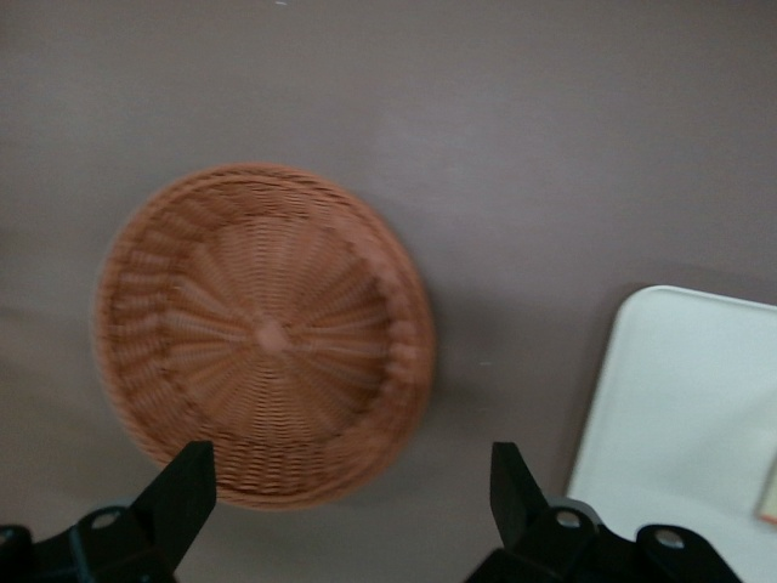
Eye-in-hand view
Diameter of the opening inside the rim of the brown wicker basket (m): 0.273
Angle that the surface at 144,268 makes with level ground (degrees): 56
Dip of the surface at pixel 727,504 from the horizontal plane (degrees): 0
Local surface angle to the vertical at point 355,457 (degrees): 36
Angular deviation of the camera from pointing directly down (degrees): 11
